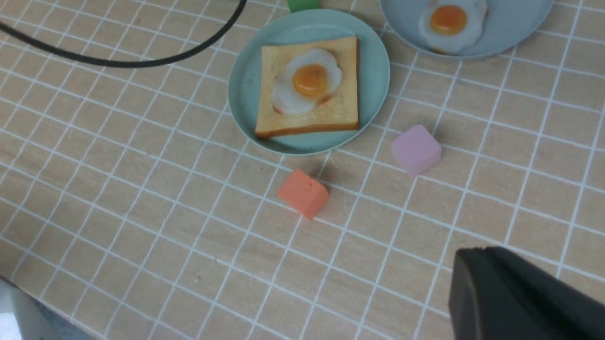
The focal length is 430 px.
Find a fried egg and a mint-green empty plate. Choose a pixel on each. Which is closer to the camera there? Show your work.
Fried egg: at (308, 80), depth: about 46.8 cm
Mint-green empty plate: at (244, 89), depth: about 52.1 cm
Depths: 46.8 < 52.1
Closer to the camera: fried egg
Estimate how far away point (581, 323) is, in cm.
8.0
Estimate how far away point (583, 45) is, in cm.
46.0
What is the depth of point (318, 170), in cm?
47.8
